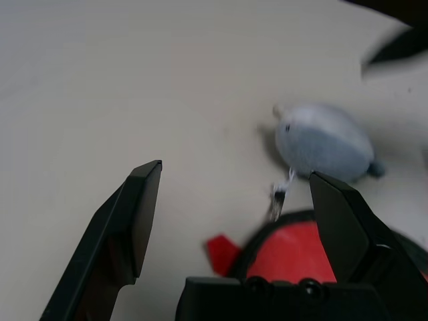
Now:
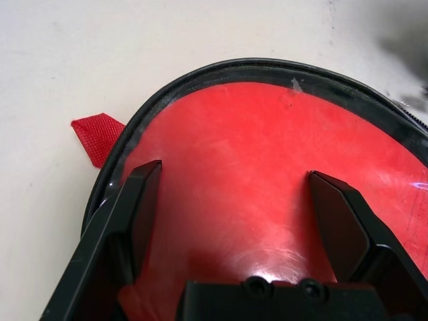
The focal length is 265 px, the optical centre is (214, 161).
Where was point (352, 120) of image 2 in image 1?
hidden
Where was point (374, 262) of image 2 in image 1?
on the gripper
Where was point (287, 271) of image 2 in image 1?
out of view
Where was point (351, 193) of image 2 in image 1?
on the gripper
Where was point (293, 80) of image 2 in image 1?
hidden
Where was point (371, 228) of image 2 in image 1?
on the gripper
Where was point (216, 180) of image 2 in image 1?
hidden
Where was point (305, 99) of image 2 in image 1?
hidden
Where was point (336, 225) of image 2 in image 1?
on the gripper
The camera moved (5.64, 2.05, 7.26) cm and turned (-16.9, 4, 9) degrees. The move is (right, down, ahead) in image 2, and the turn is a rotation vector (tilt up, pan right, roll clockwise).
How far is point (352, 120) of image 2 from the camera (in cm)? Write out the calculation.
Match in image 1: hidden, so can't triangulate
Depth ≈ 14.5 cm
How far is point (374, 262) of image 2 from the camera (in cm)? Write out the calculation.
Match in image 1: it moves with the camera, so can't triangulate
Depth ≈ 8.0 cm
